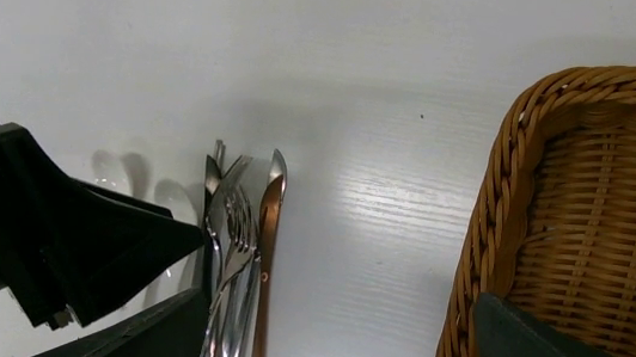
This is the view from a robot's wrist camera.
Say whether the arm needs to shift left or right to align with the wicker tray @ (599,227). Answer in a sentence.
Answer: With the gripper as reference, the wicker tray sits to the right.
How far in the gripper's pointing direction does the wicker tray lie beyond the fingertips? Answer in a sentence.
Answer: The forward offset of the wicker tray from the gripper's fingertips along the gripper's pointing direction is 9.0 centimetres.
